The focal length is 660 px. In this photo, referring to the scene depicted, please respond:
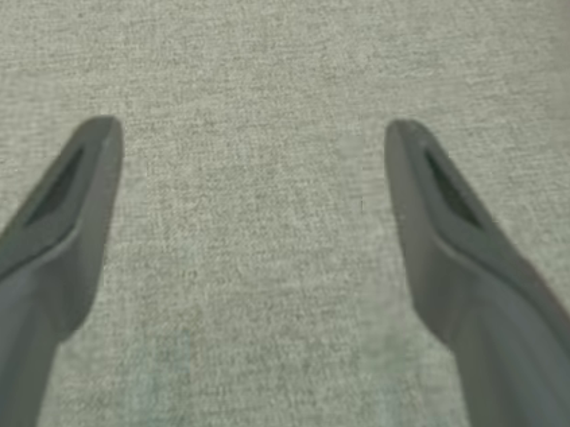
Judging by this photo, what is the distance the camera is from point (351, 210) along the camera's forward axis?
16.6 cm

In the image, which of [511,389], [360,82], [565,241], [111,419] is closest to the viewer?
[511,389]

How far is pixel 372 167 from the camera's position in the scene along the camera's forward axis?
0.173m

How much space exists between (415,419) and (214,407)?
41mm

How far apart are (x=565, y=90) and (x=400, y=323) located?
0.090 metres

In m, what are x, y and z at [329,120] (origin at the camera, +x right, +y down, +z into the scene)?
(0.012, -0.026, 0.181)

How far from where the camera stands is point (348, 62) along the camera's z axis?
19.4cm

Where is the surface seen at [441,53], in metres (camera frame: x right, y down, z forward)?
(0.047, -0.048, 0.197)

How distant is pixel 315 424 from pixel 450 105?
9.5cm

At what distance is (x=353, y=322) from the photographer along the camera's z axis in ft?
0.497

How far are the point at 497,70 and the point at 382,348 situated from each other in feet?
0.307

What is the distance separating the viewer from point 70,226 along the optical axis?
80 millimetres

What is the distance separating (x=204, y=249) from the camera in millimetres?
158

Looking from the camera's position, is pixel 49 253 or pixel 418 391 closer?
pixel 49 253

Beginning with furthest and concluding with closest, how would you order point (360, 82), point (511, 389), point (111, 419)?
point (360, 82), point (111, 419), point (511, 389)

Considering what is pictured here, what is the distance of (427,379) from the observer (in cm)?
14.7

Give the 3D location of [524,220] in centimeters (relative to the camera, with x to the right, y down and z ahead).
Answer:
(5.8, 0.1, 16.8)

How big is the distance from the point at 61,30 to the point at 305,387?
0.425 ft

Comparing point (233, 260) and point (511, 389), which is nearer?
point (511, 389)

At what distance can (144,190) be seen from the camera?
16.5cm

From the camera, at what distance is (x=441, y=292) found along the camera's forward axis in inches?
3.45

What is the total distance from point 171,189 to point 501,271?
102 millimetres

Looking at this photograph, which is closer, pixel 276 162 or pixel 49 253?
pixel 49 253
